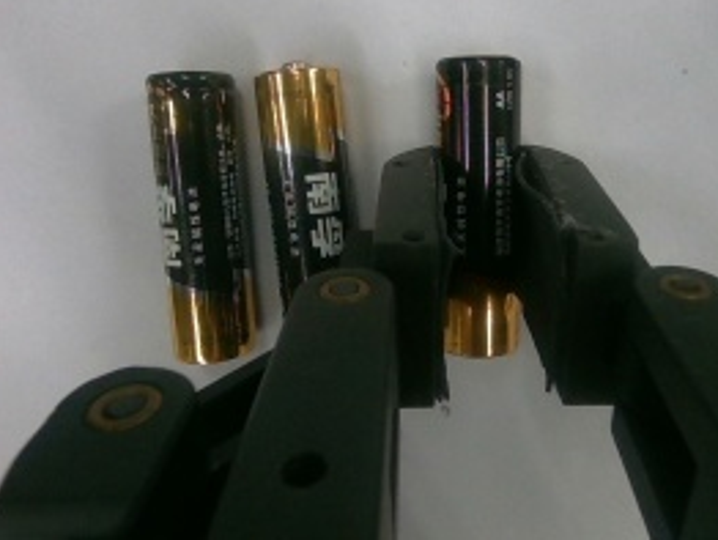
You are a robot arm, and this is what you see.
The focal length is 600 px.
[INFO] the black-and-gold AA battery at pixel (204, 206) breadth: 0.014 m
[INFO] est. distance the black-and-gold AA battery at pixel (204, 206) to the black-and-gold cylindrical battery at pixel (478, 80): 0.049 m
[INFO] the black-and-gold AA battery at pixel (204, 206) length estimate: 0.049 m
